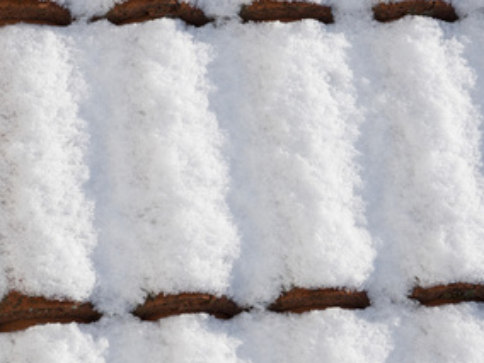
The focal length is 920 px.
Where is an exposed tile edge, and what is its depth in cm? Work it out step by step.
Pixel: (155, 12)
Opposite edges: (99, 17), (212, 19)
Size in pixels = sqrt((212 - 99)^2 + (19 - 17)^2) = 113 px
Physical size: about 15.0 cm
Depth = focal length * physical size / size in pixels = 920 * 15.0 / 113 = 122.1 cm
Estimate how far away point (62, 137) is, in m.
1.18
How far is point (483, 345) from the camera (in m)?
1.19
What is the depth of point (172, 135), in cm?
119.2
